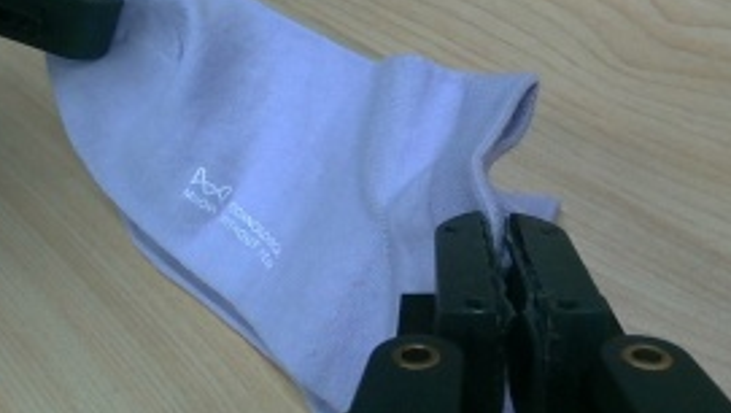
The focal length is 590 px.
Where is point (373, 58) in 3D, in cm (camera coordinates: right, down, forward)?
(0.4, -5.6, 22.7)

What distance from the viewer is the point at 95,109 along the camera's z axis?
0.198m

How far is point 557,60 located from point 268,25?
9.9cm

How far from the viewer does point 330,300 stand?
154mm

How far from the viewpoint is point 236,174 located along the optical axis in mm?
183

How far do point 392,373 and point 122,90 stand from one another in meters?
0.161

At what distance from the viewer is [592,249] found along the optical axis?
0.167 meters

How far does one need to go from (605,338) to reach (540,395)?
0.44 inches

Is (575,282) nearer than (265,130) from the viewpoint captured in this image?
Yes

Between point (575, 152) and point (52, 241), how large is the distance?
0.187 metres

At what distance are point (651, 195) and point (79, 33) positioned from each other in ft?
0.584

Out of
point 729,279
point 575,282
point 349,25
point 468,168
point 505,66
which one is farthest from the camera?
point 349,25

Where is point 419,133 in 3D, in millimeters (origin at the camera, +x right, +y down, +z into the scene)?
(13, -17, 141)

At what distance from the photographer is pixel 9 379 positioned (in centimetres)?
20.3

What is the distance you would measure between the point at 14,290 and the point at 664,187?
0.222 meters

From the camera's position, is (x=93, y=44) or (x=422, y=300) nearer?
(x=422, y=300)

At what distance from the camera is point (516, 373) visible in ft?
0.278

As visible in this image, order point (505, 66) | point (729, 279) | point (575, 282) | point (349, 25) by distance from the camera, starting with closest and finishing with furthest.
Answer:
point (575, 282) < point (729, 279) < point (505, 66) < point (349, 25)

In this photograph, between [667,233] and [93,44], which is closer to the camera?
[667,233]

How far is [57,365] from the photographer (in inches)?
7.90

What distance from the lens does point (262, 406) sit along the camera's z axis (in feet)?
0.571

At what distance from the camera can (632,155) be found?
0.584 ft

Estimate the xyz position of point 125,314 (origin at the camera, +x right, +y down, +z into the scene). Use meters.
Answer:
(-0.078, 0.036, 0.203)
